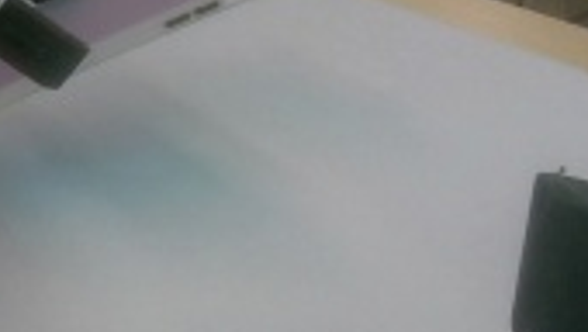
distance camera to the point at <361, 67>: 46.4 centimetres
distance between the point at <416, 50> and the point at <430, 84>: 4.5 centimetres
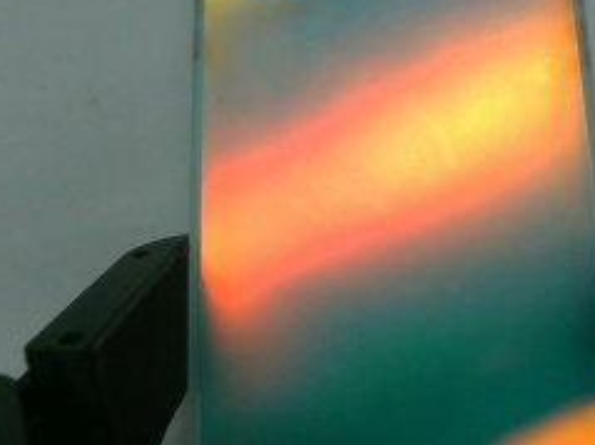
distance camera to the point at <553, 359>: 8.4 centimetres
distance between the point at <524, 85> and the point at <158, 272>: 6.8 centimetres
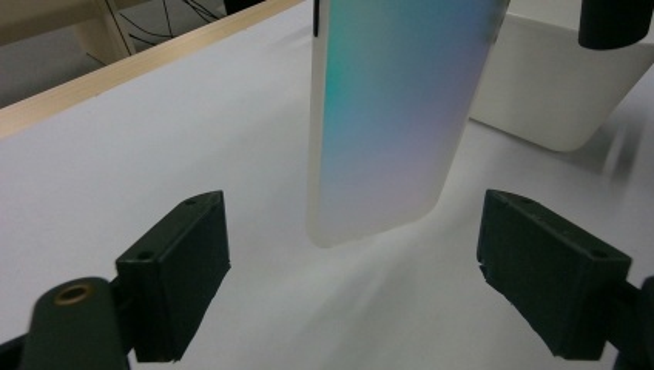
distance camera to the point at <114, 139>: 29.0 centimetres
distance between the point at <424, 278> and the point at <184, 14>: 214.6 centimetres
